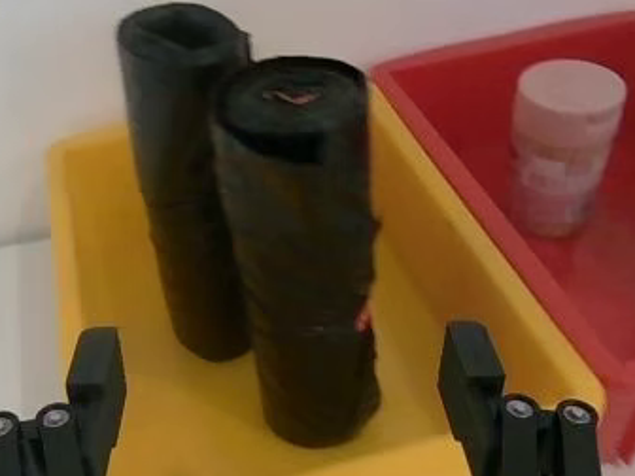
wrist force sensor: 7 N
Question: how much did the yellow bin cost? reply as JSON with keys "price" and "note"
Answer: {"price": null, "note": "can't tell the price from the photo"}

Question: Need the farther of the surface at (172, 280) and the garbage bag seen at (301, 255) from the camera.
Answer: the surface at (172, 280)

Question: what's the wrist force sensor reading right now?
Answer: The wrist force sensor reads 7 N.

Question: Estimate how far the surface at (354, 276) lies from the surface at (89, 55) in the physical scene. I need it in centimeters.
Answer: approximately 19.2 centimeters

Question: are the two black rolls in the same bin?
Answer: yes, both in the same one

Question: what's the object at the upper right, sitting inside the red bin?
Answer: small jar with a whitish lid

Question: Compute the depth of the yellow bin seen at (429, 246) in camera coordinates. I need it in centimeters.
Answer: approximately 36.4 centimeters

